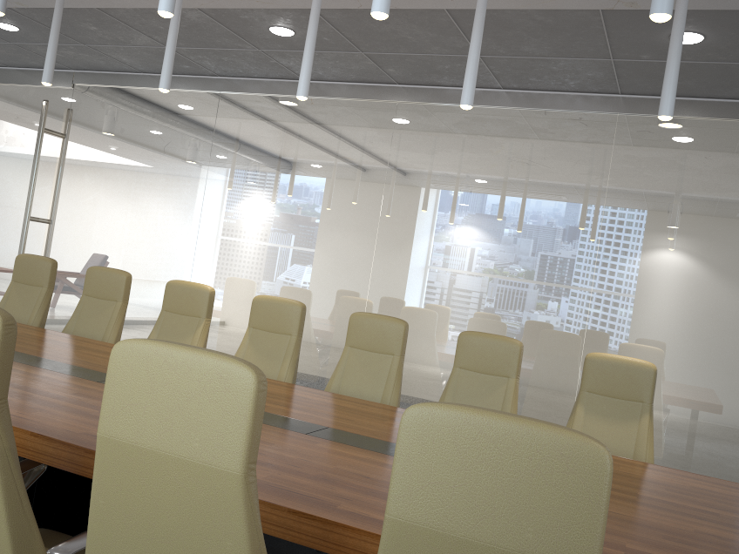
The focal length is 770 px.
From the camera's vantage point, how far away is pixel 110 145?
8547 mm

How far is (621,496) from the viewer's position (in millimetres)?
3309

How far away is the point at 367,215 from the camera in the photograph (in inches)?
290

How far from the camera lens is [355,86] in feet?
24.5

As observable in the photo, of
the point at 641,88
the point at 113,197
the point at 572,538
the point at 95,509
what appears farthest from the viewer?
the point at 113,197

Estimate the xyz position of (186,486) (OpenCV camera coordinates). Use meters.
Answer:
(-0.44, 0.50, 1.84)

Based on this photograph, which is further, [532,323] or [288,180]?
[288,180]

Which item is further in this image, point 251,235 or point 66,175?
point 66,175

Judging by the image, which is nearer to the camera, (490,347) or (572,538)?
(572,538)

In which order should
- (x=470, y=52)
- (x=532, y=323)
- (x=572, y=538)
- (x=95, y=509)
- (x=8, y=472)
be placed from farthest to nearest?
(x=532, y=323), (x=470, y=52), (x=8, y=472), (x=95, y=509), (x=572, y=538)

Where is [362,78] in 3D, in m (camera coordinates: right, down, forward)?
(-0.07, -1.88, 7.28)

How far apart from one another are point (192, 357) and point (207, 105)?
670cm

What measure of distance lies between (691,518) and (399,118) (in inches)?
195

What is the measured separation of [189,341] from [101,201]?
11.2ft

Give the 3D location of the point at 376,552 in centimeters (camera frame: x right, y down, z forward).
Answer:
(2, 81, 230)

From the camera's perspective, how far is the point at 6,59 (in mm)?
8739

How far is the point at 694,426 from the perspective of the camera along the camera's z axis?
20.5 ft

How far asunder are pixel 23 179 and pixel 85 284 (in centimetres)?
341

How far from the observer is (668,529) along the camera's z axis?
290 cm

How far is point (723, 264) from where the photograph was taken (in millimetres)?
6233

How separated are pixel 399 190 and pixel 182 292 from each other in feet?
7.74

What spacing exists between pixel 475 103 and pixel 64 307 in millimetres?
5086

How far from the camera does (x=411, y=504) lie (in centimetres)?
162
